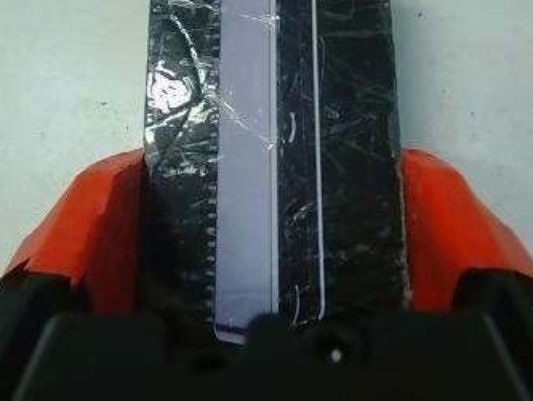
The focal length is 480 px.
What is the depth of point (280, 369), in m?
0.056
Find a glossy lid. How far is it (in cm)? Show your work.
Location: (272, 108)
Edge pixels: (145, 125), (398, 110)
Apparent size = sqrt((398 - 145)**2 + (125 - 110)**2) = 253 px
Real size ~ 6.2 cm
Distance from the camera = focal length * real size / apparent size = 480 * 6.2 / 253 = 11.8 cm
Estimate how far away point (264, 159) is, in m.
0.115
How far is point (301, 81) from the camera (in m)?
0.118
